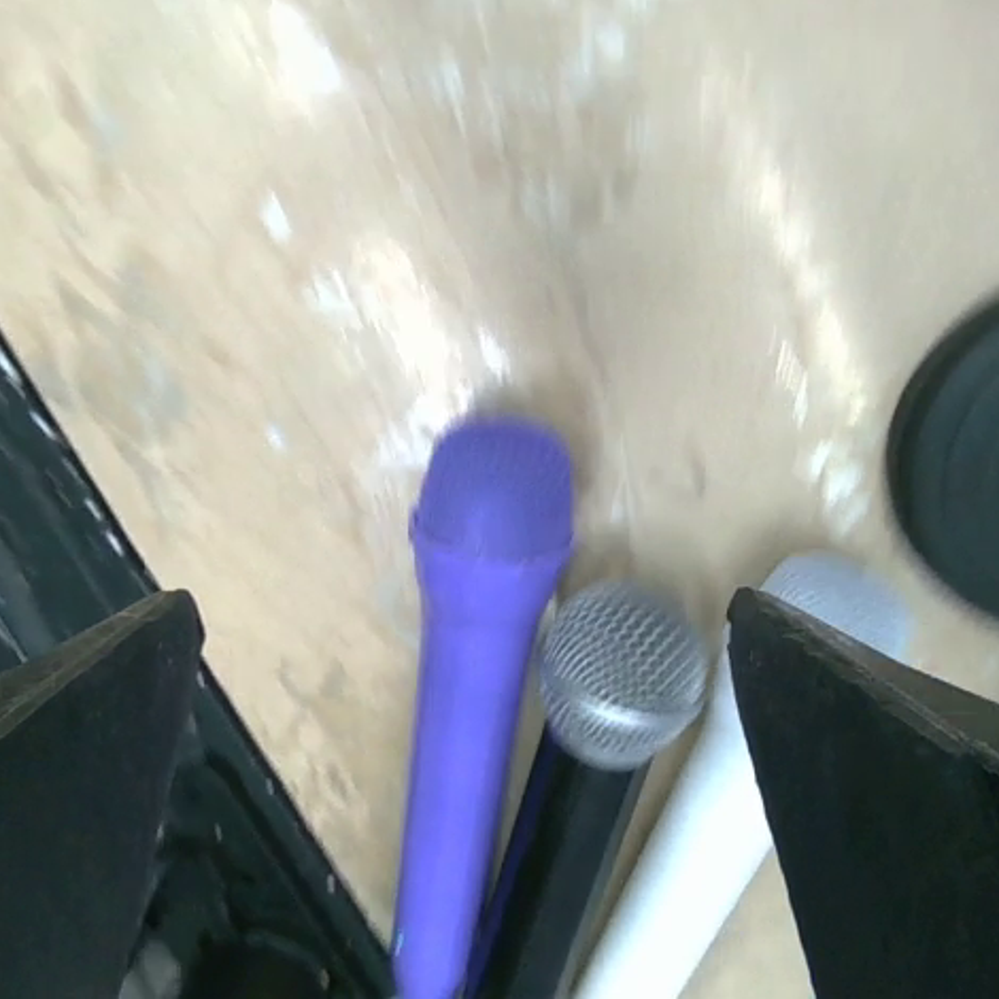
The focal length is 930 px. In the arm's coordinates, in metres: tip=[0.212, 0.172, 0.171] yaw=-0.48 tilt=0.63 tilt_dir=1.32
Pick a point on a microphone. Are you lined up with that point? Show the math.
Microphone: pixel (498, 494)
Where the gripper would land if lowered straight down: (528, 517)
Offset right in the image ≈ -0.008 m
Offset up in the image ≈ 0.007 m
Image right, in the arm's axes = (cos(yaw), sin(yaw)) = (cos(-0.48), sin(-0.48)) = (0.887, -0.462)
Image up, in the arm's axes = (-sin(yaw), cos(yaw)) = (0.462, 0.887)
Move = offset right × image right + offset up × image up = -0.008 × (0.887, -0.462) + 0.007 × (0.462, 0.887) = (-0.004, 0.010) m
New position = tip + move = (0.212, 0.172) + (-0.004, 0.010) = (0.208, 0.182) m
Distance to move = √((-0.004)² + 0.010²) = 0.011 m
Lined up (within 0.02 m)? 0.011 < 0.02, so yes
